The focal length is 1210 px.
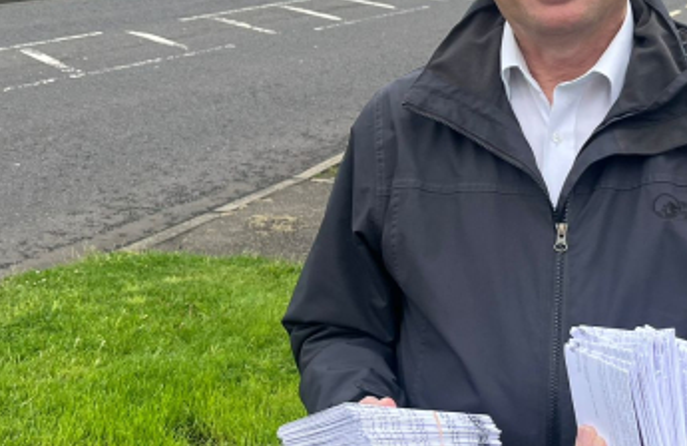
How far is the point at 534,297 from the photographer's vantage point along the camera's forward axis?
71.7 inches

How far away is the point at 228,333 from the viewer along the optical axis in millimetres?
4984

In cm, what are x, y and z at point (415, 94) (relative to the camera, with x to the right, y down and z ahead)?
(12, -21, 198)

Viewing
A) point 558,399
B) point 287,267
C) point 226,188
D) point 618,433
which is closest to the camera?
point 618,433

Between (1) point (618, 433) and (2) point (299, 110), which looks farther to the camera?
(2) point (299, 110)

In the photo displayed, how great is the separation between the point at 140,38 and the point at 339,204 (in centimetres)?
1323

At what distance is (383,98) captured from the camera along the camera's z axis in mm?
2062

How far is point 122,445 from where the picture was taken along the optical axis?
12.9ft

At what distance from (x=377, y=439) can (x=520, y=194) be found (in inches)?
17.9

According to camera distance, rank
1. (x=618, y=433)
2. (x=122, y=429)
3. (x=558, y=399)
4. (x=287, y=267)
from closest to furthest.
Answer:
(x=618, y=433) → (x=558, y=399) → (x=122, y=429) → (x=287, y=267)

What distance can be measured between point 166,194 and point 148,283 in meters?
2.38

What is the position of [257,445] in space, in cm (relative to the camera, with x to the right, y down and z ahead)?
(-27, 71, 403)

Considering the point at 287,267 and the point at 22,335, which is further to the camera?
the point at 287,267

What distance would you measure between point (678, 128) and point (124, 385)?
295 centimetres

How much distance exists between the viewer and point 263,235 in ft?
22.2

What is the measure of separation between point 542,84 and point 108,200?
604 centimetres

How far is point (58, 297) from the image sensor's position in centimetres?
542

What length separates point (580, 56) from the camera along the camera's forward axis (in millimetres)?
2018

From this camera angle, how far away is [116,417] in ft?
13.4

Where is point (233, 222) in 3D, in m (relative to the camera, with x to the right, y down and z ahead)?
(-0.62, -0.01, 7.07)

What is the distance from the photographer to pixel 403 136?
1985 mm

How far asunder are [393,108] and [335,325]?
0.38 meters

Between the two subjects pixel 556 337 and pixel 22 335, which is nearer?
pixel 556 337
